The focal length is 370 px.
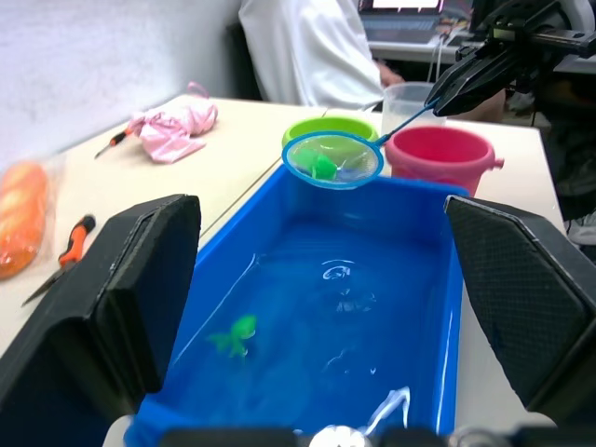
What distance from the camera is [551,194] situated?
44.1 cm

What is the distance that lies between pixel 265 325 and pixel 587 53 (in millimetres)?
291

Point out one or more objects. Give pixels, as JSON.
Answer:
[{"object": "cup", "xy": [407, 96]}]

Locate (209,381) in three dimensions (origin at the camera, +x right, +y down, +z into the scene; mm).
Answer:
(-61, 111, 256)

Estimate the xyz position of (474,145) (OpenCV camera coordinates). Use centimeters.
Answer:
(17.6, -7.6, 36.1)

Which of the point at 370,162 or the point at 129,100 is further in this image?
the point at 129,100

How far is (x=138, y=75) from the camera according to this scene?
2.561ft

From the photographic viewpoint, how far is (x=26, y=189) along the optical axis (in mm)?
468

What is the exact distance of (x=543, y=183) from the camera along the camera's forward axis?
1.522ft

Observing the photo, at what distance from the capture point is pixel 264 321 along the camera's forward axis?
0.970 feet

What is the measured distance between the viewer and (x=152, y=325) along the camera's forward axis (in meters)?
0.07

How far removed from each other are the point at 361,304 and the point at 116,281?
270mm

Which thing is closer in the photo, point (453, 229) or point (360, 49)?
point (453, 229)

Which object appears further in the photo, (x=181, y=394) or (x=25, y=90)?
(x=25, y=90)

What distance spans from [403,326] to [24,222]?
0.41m

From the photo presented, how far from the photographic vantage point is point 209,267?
0.28 m

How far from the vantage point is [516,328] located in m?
0.07

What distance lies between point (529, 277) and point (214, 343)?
0.25 meters
